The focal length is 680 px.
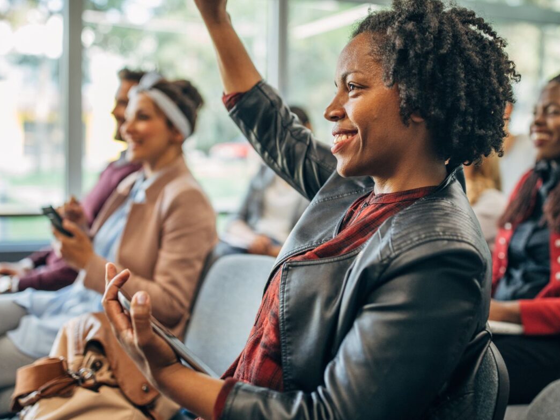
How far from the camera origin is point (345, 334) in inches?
38.3

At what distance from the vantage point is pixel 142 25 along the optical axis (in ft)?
16.7

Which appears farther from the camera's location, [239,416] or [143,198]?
[143,198]

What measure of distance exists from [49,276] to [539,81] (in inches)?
207

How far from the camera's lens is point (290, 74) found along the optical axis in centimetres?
555

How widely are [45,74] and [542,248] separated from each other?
3916 millimetres

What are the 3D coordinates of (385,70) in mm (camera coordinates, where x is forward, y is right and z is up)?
(1067, 168, 221)

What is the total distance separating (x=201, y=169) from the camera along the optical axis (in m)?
5.40

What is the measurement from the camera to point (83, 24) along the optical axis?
4925 mm

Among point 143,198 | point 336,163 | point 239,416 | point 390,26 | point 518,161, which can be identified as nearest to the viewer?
point 239,416

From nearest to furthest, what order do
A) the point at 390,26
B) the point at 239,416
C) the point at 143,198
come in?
the point at 239,416 → the point at 390,26 → the point at 143,198

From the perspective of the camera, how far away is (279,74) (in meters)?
5.49

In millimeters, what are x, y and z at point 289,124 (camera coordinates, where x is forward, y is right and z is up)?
(1605, 22, 203)

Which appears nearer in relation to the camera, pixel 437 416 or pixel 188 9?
pixel 437 416

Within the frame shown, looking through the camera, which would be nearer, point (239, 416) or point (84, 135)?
point (239, 416)

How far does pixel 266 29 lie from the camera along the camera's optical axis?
5.52 m

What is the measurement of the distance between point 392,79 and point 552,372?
4.00 ft

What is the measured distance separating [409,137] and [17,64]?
14.4 ft

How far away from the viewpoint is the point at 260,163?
408cm

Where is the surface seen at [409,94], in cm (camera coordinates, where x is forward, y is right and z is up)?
(104, 20, 18)

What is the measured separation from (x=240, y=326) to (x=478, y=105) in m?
0.96

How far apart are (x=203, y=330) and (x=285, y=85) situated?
3815 mm

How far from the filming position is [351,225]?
3.77ft
